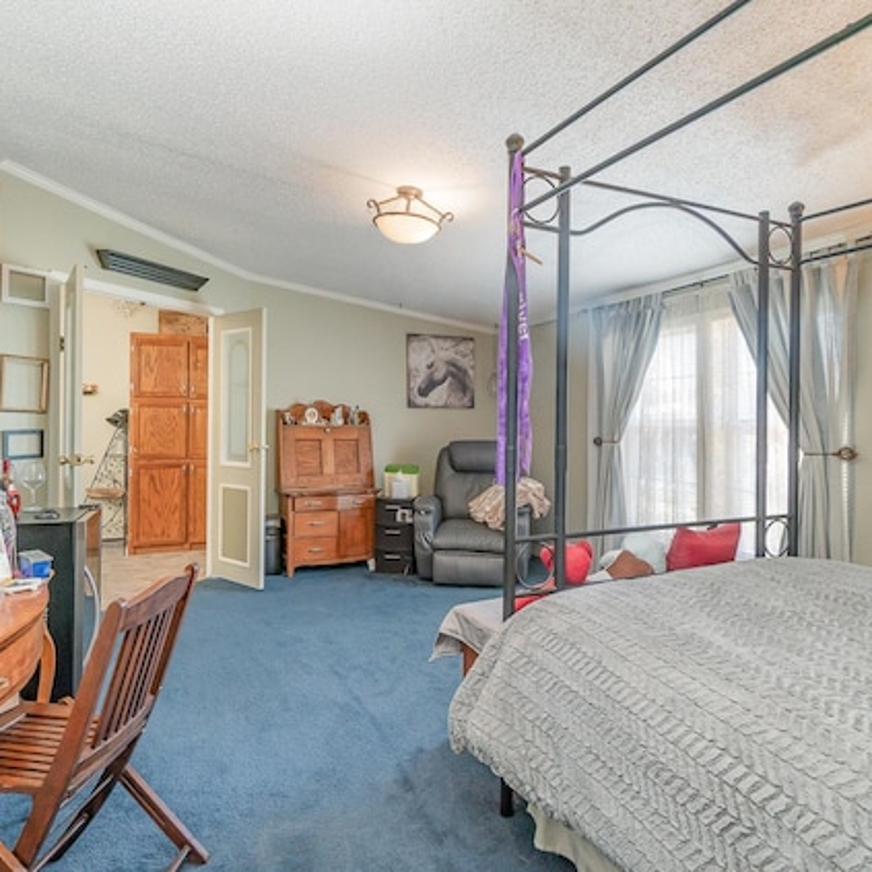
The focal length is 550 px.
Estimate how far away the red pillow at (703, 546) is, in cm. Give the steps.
Edges: (667, 550), (739, 542)
True size ≈ 35.4 cm
Apparent size = √((739 − 667)² + (550 − 542)²) = 72 px
Distance from the camera = focal length × true size ÷ apparent size = 550 × 35.4 ÷ 72 = 270.4 cm
